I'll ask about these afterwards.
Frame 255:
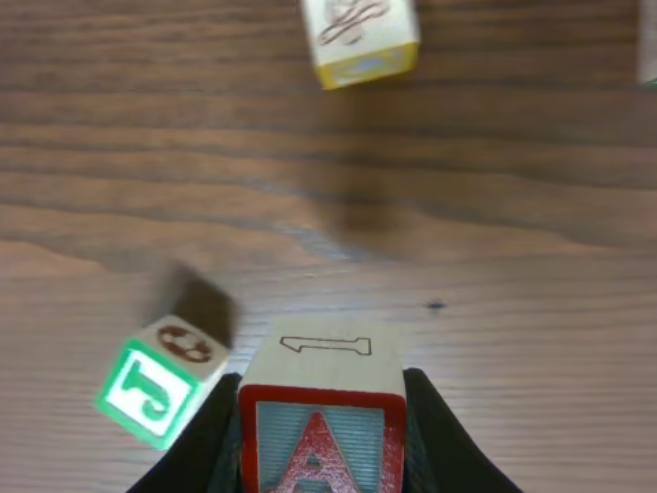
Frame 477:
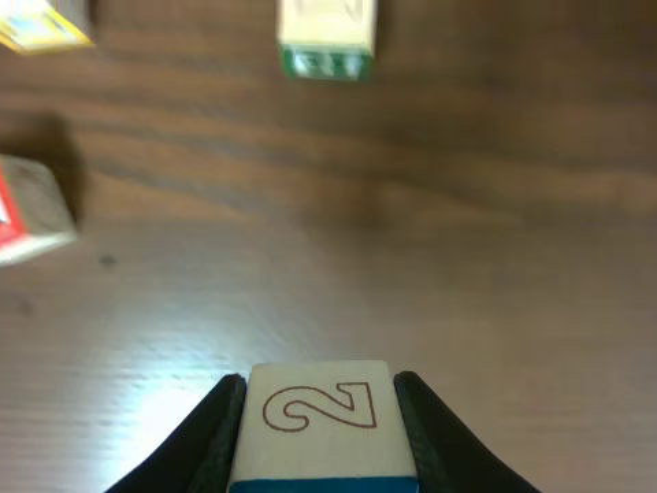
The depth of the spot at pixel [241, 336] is 0.172m.
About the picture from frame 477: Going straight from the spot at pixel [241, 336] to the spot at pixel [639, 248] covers 0.159m.
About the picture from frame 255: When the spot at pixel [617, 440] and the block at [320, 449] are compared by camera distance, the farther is the spot at pixel [617, 440].
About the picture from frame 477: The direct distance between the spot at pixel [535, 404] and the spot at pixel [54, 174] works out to 0.209m.
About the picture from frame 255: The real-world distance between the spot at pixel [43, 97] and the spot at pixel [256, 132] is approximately 0.088m.
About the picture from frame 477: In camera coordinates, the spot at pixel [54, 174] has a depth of 0.166m.
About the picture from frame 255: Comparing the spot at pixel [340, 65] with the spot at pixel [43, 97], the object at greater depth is the spot at pixel [43, 97].
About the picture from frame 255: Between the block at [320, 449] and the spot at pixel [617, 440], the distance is 0.137m.
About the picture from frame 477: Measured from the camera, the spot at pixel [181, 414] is 0.173m away.
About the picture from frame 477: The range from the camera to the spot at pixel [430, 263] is 0.174m.
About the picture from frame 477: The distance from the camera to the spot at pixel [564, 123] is 0.172m.
